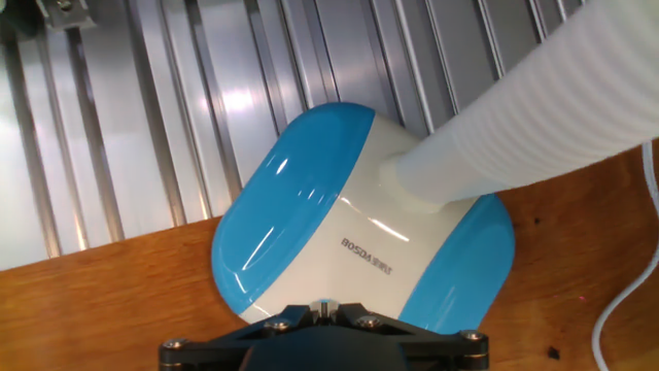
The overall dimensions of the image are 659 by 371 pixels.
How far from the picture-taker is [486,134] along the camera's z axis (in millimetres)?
139

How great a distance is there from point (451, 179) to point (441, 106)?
14.1 cm

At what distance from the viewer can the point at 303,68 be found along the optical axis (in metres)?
0.308

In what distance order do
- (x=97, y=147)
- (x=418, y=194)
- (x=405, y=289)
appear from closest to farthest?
1. (x=418, y=194)
2. (x=405, y=289)
3. (x=97, y=147)

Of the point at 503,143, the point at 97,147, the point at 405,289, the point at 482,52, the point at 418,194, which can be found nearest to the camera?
the point at 503,143

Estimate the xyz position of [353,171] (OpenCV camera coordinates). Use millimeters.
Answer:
(12, -6, 268)

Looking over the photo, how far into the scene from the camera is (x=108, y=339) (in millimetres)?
278

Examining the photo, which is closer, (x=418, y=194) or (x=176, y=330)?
(x=418, y=194)

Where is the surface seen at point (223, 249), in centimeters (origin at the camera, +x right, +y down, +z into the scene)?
(-6.2, 3.9, 26.7)

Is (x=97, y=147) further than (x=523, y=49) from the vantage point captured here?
No

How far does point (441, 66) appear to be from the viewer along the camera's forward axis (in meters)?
0.316

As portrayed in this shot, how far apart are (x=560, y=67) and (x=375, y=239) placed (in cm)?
17.0

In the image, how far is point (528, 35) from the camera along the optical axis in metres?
0.325

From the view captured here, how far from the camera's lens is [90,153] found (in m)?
0.290

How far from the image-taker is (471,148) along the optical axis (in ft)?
0.492

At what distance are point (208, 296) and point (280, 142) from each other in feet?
0.340

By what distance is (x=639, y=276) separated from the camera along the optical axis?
310 millimetres

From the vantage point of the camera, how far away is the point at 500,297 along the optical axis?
0.303 metres

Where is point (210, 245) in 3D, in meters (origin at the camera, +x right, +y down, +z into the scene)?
(-0.075, 0.040, 0.288)

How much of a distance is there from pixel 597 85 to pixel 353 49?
0.741 ft

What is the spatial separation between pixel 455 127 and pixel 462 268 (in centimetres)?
13.8

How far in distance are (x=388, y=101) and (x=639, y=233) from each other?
0.191 meters

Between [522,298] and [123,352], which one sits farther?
[522,298]
